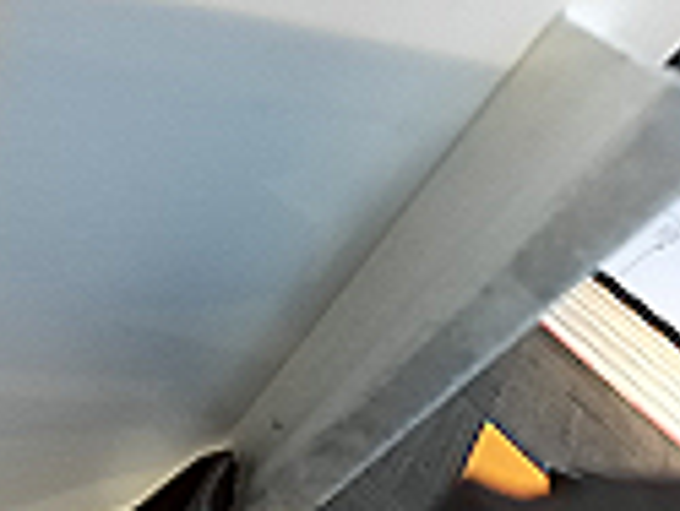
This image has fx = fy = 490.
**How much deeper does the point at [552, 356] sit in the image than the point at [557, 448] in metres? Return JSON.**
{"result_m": 0.53}

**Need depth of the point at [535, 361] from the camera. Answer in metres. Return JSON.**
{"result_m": 2.33}

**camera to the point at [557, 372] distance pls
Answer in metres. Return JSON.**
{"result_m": 2.36}

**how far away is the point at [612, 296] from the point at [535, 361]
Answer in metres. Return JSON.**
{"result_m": 1.54}

